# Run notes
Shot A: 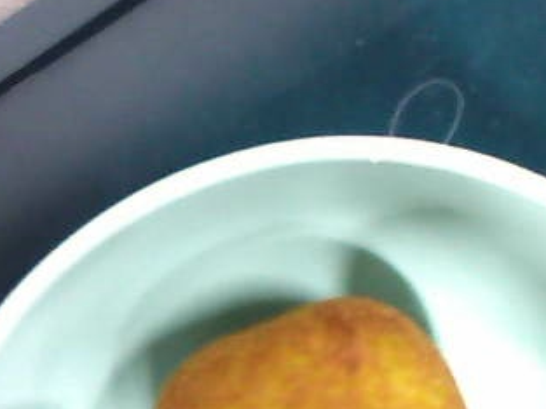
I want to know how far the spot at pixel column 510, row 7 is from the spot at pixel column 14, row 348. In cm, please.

12.0 centimeters

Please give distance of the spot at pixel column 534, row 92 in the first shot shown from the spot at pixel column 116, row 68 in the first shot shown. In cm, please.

8.9 centimeters

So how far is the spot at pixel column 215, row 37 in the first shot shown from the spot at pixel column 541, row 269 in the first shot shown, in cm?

8.6 centimeters

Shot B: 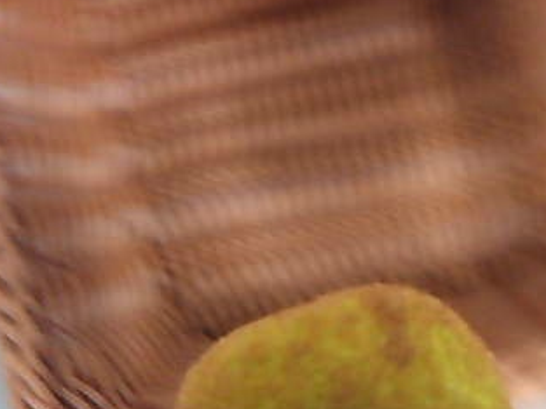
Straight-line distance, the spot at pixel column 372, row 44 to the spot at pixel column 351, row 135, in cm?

3.1 centimeters

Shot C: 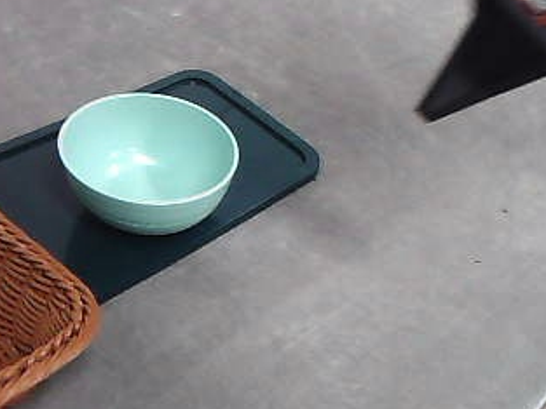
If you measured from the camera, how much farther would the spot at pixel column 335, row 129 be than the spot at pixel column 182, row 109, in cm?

10.3 centimeters

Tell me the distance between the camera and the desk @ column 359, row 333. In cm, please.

54.3 centimeters

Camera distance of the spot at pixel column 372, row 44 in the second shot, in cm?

27.0 centimeters

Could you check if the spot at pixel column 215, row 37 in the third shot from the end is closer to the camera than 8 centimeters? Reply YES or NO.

NO

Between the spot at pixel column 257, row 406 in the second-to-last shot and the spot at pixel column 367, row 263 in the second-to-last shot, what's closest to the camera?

The spot at pixel column 257, row 406 in the second-to-last shot

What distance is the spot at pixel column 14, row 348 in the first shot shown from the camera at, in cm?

11.7 centimeters

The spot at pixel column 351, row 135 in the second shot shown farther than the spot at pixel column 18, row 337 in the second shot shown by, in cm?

5.5 centimeters

